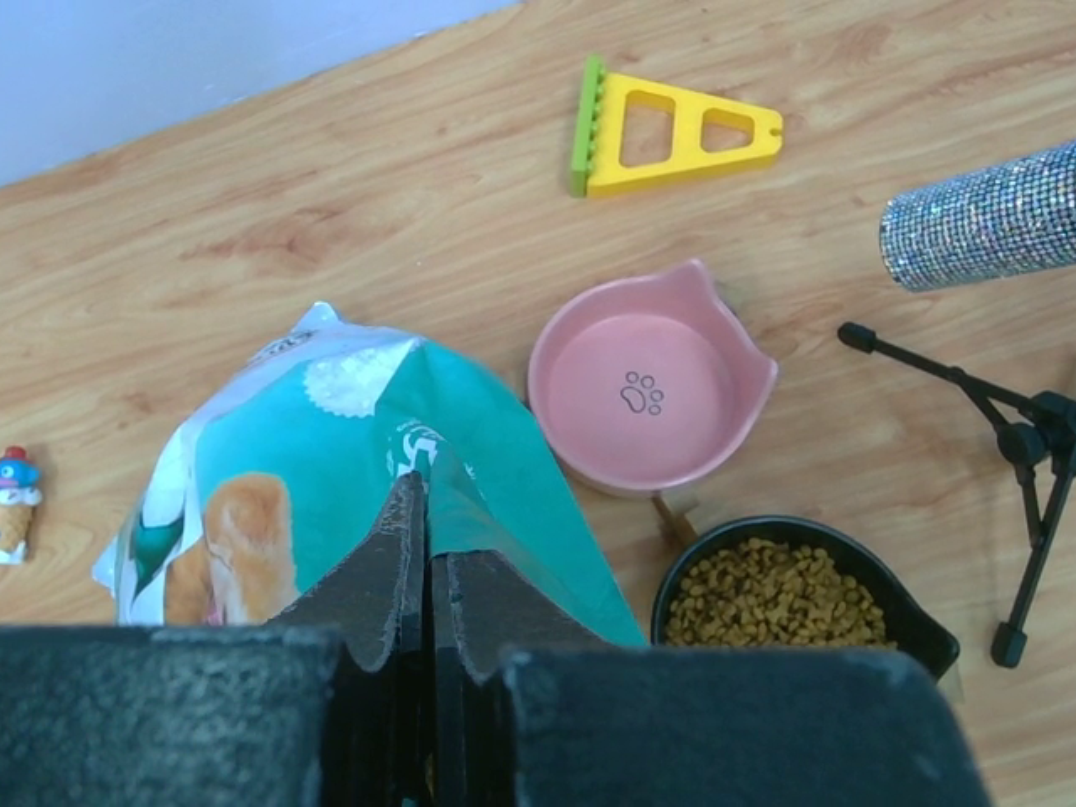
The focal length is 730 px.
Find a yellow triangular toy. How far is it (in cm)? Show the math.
Location: (612, 91)
Edges: (577, 124), (773, 157)
Size in pixels = √((773 − 577)² + (157 − 124)²) = 199 px
Actual size ≈ 13.1 cm
Depth = focal length × actual size ÷ size in pixels = 730 × 13.1 ÷ 199 = 48.1 cm
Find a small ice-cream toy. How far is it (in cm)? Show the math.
Location: (9, 496)
Edges: (7, 448), (7, 564)
Size in pixels = 564 − 448 = 116 px
Actual size ≈ 7.9 cm
Depth = focal length × actual size ÷ size in pixels = 730 × 7.9 ÷ 116 = 49.7 cm
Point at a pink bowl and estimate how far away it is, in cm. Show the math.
Location: (651, 377)
Edges: (582, 294), (710, 469)
Size in pixels = √((710 − 582)² + (469 − 294)²) = 217 px
Actual size ≈ 12.5 cm
Depth = focal length × actual size ÷ size in pixels = 730 × 12.5 ÷ 217 = 42.1 cm
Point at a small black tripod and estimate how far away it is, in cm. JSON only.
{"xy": [1073, 427], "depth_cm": 34.0}
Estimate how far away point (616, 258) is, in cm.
49.0
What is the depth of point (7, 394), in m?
0.546
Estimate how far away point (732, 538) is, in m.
0.382
